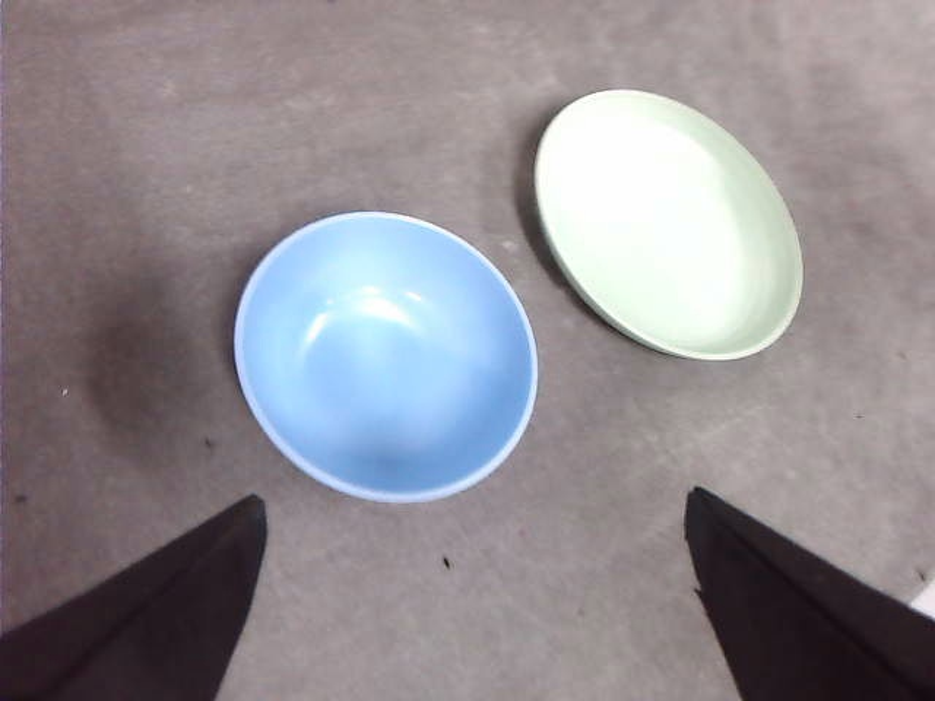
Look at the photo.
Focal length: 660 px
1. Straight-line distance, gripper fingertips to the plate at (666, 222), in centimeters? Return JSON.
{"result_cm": 37.7}
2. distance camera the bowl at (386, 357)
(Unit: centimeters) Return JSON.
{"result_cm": 33.8}
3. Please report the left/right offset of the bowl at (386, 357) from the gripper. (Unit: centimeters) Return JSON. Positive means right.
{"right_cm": -4.8}
